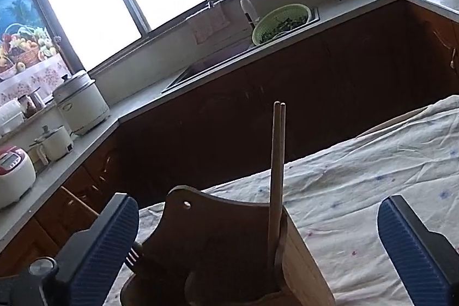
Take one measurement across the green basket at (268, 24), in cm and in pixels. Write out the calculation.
Actual size ≈ 30.2 cm
Edge pixels: (252, 35), (308, 7)
Size in the image = √((308 - 252)² + (35 - 7)²) = 63 px
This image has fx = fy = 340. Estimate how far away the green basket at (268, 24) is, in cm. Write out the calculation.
Distance from the camera = focal length × actual size / size in the image = 340 × 30.2 / 63 = 163.0 cm
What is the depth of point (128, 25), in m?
2.142
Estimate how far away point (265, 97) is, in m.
1.393
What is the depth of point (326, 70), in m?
1.308
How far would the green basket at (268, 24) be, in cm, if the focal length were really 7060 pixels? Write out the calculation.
Distance from the camera = focal length × actual size / size in the image = 7060 × 30.2 / 63 = 3384.3 cm
